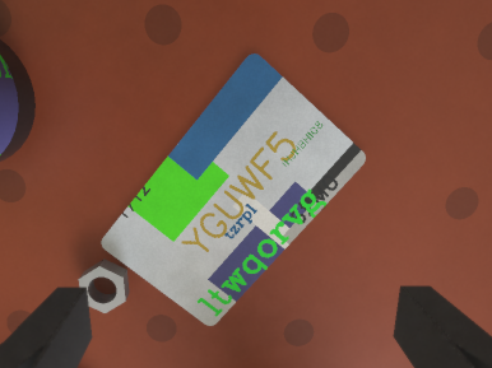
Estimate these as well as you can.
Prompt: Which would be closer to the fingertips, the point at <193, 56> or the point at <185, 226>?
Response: The point at <185, 226>

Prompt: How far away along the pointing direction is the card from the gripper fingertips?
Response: 6.9 centimeters

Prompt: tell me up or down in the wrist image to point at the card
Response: Up

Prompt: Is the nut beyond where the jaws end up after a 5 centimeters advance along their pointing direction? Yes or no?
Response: Yes

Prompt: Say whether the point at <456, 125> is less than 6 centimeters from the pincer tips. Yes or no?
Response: No

